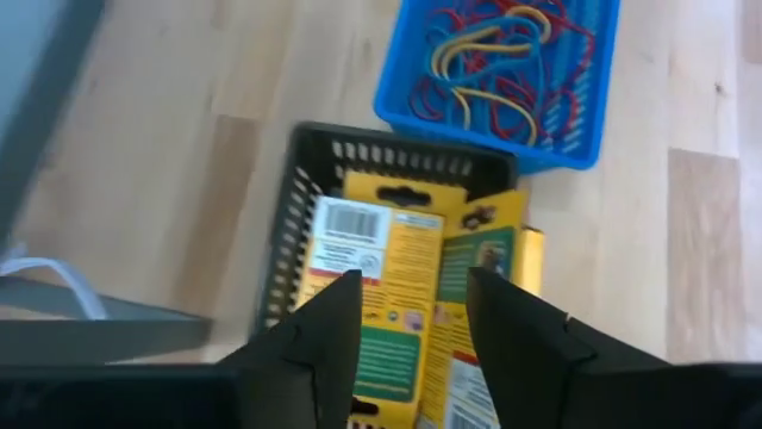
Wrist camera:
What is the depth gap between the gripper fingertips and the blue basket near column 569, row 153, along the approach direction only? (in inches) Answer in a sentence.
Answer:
Along the gripper's pointing direction, the blue basket near column 569, row 153 lies ahead of the fingertips by 4.1 inches.
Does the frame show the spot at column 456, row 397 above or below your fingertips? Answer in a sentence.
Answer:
The spot at column 456, row 397 appears below the fingertips in the frame.
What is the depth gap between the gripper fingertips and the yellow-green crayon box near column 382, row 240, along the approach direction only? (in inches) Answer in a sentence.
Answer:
Along the gripper's pointing direction, the yellow-green crayon box near column 382, row 240 lies ahead of the fingertips by 3.8 inches.
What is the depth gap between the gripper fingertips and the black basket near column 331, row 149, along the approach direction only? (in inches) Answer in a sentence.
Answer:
Along the gripper's pointing direction, the black basket near column 331, row 149 lies ahead of the fingertips by 4.2 inches.
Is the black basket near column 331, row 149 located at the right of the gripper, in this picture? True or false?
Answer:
false
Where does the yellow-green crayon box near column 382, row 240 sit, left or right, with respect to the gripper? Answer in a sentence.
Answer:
In this image, the yellow-green crayon box near column 382, row 240 sits on the gripper's left.
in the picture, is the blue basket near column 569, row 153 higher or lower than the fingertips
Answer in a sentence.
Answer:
The blue basket near column 569, row 153 is higher in the picture.
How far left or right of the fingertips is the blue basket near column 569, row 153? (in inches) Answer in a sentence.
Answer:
Lining my fingers up with the blue basket near column 569, row 153 takes a sideways move of 3.4 inches to the right.
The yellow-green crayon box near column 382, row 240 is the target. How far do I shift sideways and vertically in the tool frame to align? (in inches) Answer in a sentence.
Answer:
The alignment correction needed for the yellow-green crayon box near column 382, row 240 in the gripper's frame is 0.4 inches to the left and 1.1 inches down.
